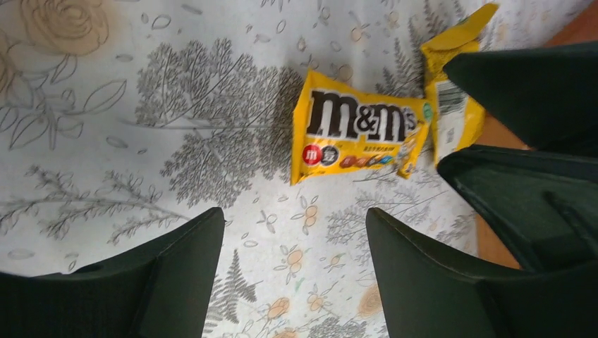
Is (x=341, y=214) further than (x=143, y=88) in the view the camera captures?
Yes

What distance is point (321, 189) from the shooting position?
8.43 inches

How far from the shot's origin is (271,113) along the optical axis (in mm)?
174

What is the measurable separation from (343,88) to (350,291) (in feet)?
0.610

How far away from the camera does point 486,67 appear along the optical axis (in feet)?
0.481

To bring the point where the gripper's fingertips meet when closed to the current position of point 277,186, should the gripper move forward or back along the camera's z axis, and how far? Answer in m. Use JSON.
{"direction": "forward", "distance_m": 0.043}

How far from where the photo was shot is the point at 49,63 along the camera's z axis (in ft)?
0.381

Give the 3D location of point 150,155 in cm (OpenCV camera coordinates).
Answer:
(-7.3, -0.8, 14.6)

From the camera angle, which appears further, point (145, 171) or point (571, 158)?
point (145, 171)

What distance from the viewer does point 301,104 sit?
16.3 centimetres

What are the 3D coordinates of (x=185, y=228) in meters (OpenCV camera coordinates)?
(-0.042, 0.021, 0.110)

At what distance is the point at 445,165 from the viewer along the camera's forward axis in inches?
4.28

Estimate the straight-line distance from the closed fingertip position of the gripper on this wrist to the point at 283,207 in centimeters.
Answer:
5.3

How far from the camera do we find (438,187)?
0.297 meters

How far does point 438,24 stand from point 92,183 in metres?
0.245

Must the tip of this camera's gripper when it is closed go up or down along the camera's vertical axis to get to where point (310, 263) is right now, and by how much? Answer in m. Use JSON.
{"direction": "down", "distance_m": 0.051}

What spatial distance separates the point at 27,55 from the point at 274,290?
18.9cm

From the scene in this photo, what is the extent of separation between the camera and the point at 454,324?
66 mm

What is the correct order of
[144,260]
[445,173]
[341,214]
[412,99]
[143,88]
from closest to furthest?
1. [144,260]
2. [445,173]
3. [143,88]
4. [412,99]
5. [341,214]

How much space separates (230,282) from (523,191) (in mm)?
168

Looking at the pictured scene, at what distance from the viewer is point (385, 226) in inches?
4.62

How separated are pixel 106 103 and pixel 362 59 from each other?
5.83 inches

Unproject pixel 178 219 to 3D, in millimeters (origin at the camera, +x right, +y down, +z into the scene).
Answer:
(-67, 26, 164)

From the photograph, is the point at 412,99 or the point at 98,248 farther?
the point at 412,99

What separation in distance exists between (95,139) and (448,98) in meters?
0.229

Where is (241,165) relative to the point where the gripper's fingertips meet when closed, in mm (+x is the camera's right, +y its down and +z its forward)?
(-32, -23, 25)

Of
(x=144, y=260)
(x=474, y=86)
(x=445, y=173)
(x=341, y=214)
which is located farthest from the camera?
(x=341, y=214)
